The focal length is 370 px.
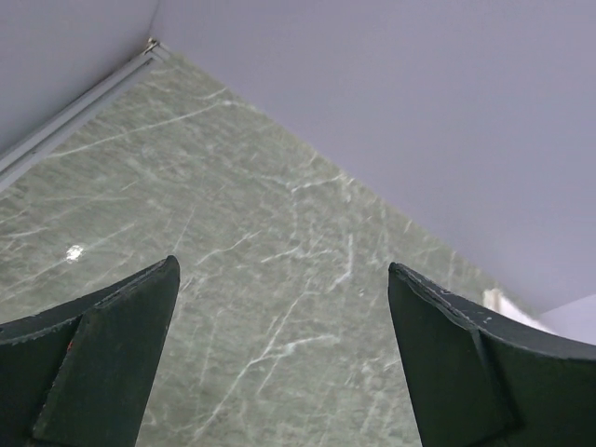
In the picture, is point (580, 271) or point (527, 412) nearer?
point (527, 412)

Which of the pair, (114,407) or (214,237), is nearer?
(114,407)

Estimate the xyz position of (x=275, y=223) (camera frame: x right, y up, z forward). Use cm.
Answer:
(-3.6, 0.3, 60.7)

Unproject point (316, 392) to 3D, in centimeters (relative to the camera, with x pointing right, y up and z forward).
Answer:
(2.6, -22.3, 48.6)

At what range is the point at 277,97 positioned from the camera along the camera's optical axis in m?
0.73

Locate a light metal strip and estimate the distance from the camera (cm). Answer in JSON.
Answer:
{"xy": [74, 113], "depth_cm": 50.7}

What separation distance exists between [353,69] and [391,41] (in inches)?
3.12

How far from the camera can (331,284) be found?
1.991 feet

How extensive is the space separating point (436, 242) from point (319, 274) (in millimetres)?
409

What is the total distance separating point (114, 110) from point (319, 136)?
39.5 centimetres

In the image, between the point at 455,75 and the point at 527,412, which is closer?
the point at 527,412

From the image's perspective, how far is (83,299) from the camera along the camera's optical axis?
9.7cm

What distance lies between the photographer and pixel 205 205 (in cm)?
54.6

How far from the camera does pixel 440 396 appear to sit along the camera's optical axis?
0.10 meters

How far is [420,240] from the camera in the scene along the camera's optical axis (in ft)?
2.77

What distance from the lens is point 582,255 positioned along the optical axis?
0.84m

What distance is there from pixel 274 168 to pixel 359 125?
19.9 cm

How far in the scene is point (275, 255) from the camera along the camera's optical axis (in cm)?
57.1
